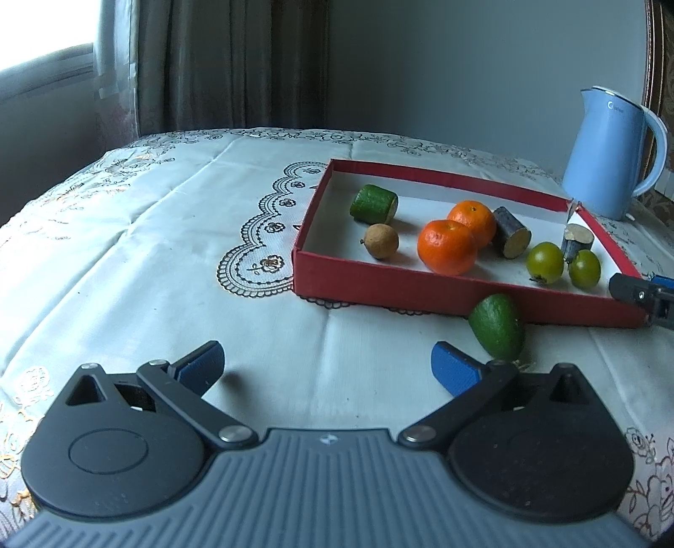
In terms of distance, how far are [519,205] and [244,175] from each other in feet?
1.09

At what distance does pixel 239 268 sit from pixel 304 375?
0.10 metres

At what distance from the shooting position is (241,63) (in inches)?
29.44

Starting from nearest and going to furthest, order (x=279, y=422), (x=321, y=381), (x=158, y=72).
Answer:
(x=279, y=422)
(x=321, y=381)
(x=158, y=72)

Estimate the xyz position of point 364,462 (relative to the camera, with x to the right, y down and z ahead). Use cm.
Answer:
(0.7, 3.8, 5.2)

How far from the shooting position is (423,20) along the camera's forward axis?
34.08 inches

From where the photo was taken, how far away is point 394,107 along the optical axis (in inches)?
43.36

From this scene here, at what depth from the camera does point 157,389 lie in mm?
76

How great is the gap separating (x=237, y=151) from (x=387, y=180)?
0.25 metres

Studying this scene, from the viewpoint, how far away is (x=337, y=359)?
0.16 meters

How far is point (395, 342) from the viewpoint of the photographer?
0.17 meters

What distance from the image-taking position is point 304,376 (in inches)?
5.98

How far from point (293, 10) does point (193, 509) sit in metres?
1.29

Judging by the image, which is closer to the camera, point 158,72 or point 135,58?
point 135,58

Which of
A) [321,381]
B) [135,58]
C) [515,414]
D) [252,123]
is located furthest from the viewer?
[252,123]

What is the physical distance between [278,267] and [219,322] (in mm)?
64

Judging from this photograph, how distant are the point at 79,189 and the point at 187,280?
330mm

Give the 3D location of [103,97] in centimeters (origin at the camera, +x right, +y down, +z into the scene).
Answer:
(-56.6, -42.7, 54.6)

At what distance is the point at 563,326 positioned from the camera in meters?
0.18

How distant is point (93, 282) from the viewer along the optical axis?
0.19 metres

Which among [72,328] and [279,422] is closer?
[279,422]

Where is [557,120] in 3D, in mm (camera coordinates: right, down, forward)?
(827, -536, 825)

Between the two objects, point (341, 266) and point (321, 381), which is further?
point (341, 266)
